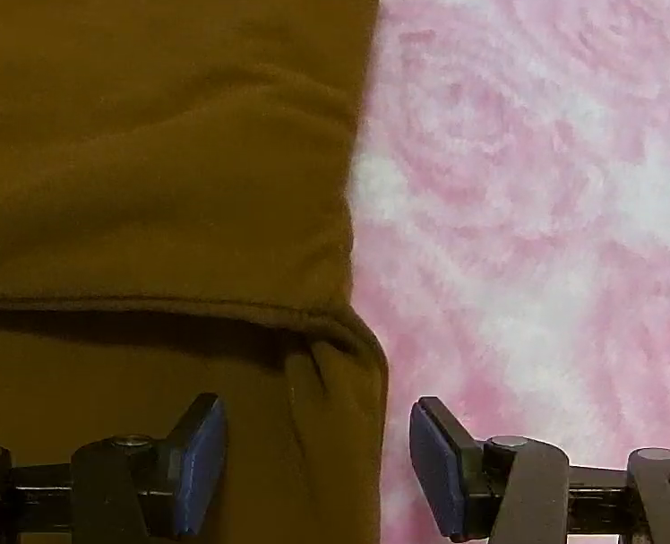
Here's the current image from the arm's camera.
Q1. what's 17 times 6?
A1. 17 times 6 is 102.

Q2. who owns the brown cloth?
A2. can't tell from the photo

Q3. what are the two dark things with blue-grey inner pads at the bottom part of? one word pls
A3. gripper

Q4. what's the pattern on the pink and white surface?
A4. It has soft, blurry swirls that look like roses.

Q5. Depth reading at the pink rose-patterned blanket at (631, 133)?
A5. ~24.4 centimeters

